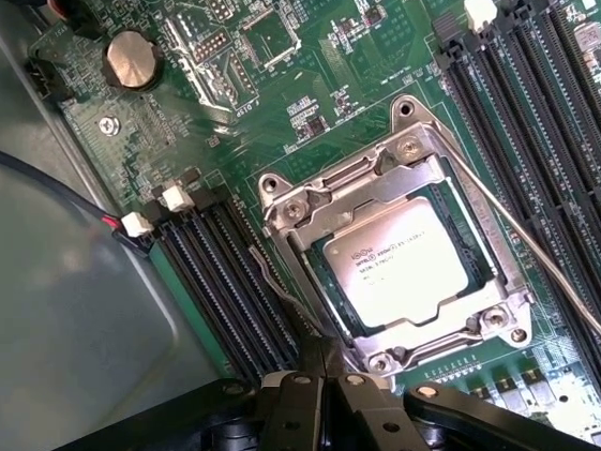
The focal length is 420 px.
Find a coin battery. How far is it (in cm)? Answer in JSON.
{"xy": [130, 59], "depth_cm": 15.9}
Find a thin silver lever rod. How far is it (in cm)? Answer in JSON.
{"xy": [544, 258], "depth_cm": 13.8}
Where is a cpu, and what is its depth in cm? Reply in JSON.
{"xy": [401, 258], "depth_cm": 15.4}
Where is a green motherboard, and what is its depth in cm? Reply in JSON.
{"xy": [212, 124], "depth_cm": 16.4}
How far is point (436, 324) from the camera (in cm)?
15.9
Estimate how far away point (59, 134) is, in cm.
17.1
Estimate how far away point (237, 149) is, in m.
0.16
